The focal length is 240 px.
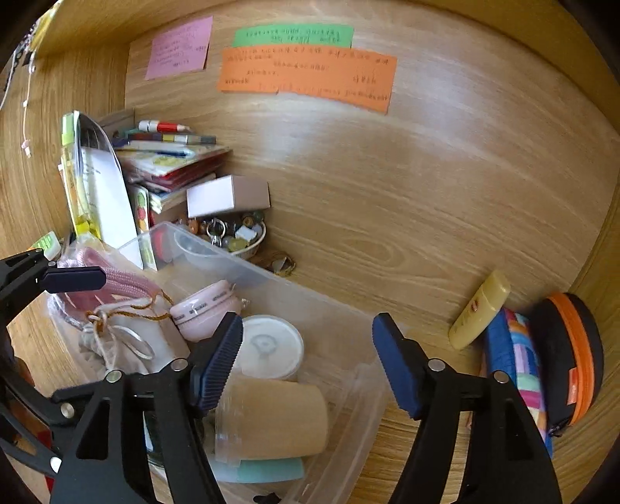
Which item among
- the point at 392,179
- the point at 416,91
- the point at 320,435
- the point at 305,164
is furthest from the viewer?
the point at 305,164

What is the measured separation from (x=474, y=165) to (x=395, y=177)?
3.40 inches

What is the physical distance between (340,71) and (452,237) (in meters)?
0.210

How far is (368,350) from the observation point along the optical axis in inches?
7.03

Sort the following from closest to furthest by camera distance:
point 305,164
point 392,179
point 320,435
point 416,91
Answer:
point 320,435, point 416,91, point 392,179, point 305,164

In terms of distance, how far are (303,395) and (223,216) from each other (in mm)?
203

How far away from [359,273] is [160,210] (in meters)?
0.246

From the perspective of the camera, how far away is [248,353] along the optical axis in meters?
0.173

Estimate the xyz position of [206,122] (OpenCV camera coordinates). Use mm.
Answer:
(-134, -183, 266)

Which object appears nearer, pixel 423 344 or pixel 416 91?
pixel 416 91

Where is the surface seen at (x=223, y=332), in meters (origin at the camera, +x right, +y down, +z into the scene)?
(-0.034, 0.030, 0.091)

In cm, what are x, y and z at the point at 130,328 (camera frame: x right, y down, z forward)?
(-11.4, 4.6, 12.0)

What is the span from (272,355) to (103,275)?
14.8 centimetres

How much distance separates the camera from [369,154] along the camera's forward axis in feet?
0.723

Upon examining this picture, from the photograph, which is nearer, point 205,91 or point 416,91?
point 416,91

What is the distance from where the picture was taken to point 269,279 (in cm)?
18.8

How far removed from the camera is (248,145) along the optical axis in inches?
10.42

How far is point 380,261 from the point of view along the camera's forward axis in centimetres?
27.3

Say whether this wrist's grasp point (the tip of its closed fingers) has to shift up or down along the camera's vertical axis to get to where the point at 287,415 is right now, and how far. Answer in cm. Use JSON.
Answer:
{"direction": "down", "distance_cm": 5.2}

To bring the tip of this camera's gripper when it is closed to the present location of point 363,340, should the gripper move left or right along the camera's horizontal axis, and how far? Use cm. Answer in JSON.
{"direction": "right", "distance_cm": 4.4}

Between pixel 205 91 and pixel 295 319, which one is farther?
pixel 205 91

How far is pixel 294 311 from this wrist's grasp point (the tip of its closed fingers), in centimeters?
6.5

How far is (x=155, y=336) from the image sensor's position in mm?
134

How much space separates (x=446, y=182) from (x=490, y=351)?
0.595 feet

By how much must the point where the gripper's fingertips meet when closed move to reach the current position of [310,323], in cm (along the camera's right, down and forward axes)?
(0.3, 1.7, 6.3)

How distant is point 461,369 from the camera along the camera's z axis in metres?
0.211

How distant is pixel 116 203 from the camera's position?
223 mm
